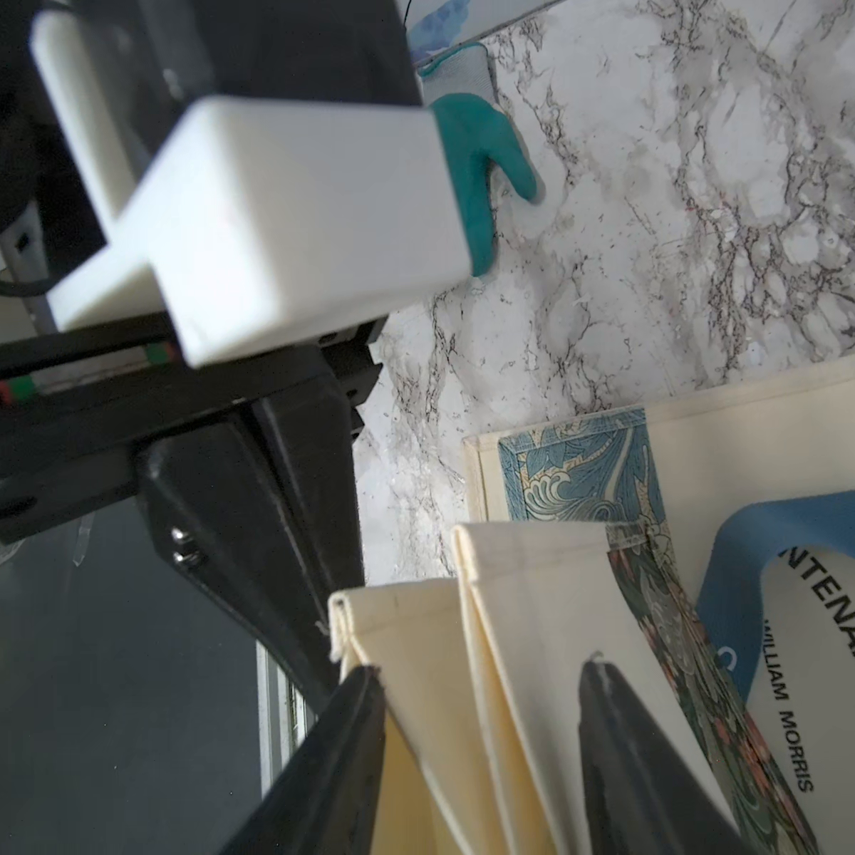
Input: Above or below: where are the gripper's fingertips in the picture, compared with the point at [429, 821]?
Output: above
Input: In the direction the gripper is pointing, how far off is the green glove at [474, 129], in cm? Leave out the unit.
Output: 41.4
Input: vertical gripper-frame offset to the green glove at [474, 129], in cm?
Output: up 11.7
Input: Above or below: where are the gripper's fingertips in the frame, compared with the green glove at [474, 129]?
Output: below
